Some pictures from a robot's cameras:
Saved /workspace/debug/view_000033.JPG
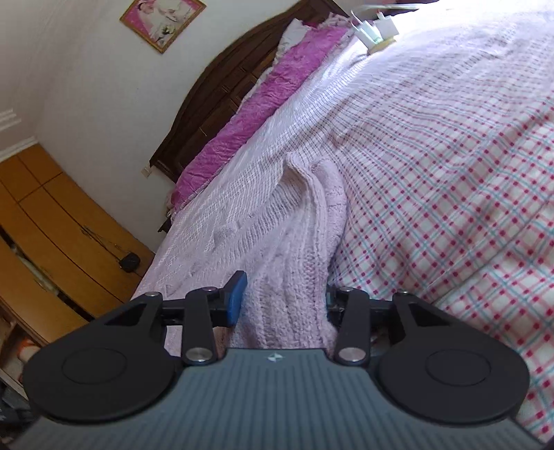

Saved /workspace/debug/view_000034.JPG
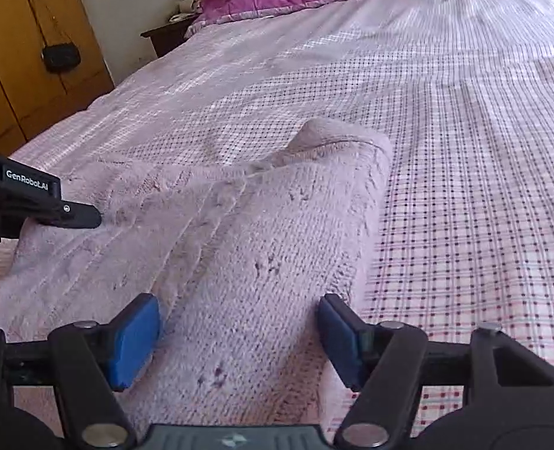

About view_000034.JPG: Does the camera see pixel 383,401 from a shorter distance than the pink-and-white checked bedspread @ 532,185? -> yes
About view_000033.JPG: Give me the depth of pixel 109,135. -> 6.8 feet
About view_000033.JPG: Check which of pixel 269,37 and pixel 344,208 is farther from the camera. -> pixel 269,37
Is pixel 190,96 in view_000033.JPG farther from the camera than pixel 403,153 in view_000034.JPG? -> yes
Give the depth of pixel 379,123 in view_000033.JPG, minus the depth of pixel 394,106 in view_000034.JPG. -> -0.7 feet
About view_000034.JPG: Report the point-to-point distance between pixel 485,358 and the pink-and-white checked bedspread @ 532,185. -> 0.7 feet
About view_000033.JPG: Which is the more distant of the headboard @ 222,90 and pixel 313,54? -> the headboard @ 222,90
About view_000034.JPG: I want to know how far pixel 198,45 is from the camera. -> 3.8 feet
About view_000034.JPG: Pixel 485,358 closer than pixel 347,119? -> yes
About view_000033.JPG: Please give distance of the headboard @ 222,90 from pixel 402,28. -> 5.5 feet
